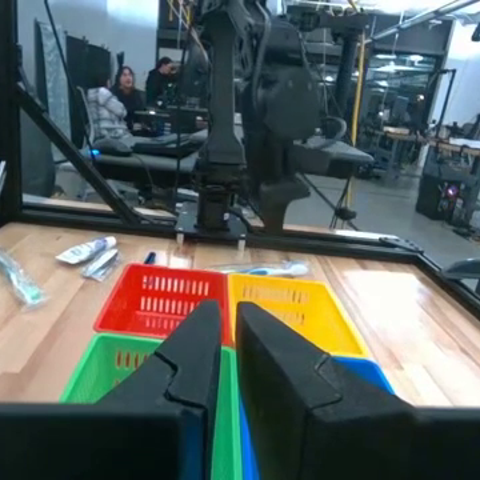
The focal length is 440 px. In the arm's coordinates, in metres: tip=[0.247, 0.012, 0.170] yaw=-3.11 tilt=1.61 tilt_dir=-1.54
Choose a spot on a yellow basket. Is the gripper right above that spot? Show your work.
Yellow basket: at (299, 300)
Spot straight below the gripper: below the picture
Offset right in the picture ~ 0.122 m
Offset up in the picture ~ 0.348 m
Picture right, in the arm's axes = (cos(yaw), sin(yaw)) = (cos(-3.11), sin(-3.11)) = (-1.000, -0.032)
Picture up, in the arm's axes = (-sin(yaw), cos(yaw)) = (0.032, -1.000)
Move = offset right * picture right + offset up * picture up = 0.122 * (-1.000, -0.032) + 0.348 * (0.032, -1.000) = (-0.111, -0.352) m
Goal = tip + move = (0.247, 0.012) + (-0.111, -0.352) = (0.136, -0.340) m
Distance to move = sqrt((-0.111)**2 + (-0.352)**2) = 0.369 m
Lined up (within 0.02 m)? 0.369 >= 0.02, so no
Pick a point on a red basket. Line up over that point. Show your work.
Red basket: at (158, 294)
Spot straight below the gripper: below the picture
Offset right in the picture ~ -0.037 m
Offset up in the picture ~ 0.350 m
Picture right, in the arm's axes = (cos(yaw), sin(yaw)) = (cos(-3.11), sin(-3.11)) = (-1.000, -0.032)
Picture up, in the arm's axes = (-sin(yaw), cos(yaw)) = (0.032, -1.000)
Move = offset right * picture right + offset up * picture up = -0.037 * (-1.000, -0.032) + 0.350 * (0.032, -1.000) = (0.048, -0.349) m
Goal = tip + move = (0.247, 0.012) + (0.048, -0.349) = (0.295, -0.337) m
Distance to move = sqrt(0.048**2 + (-0.349)**2) = 0.352 m
Lined up before moving (within 0.02 m)? 0.352 >= 0.02, so no
